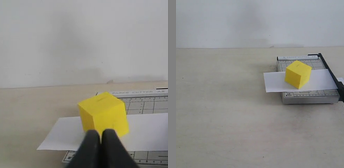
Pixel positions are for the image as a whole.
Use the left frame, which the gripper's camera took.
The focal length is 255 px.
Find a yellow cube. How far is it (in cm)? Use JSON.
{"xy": [103, 114], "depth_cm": 40.8}
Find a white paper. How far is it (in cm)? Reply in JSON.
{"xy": [154, 131], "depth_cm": 44.1}
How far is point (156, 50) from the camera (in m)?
0.676
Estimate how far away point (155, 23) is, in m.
0.644
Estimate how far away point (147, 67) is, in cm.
70.3
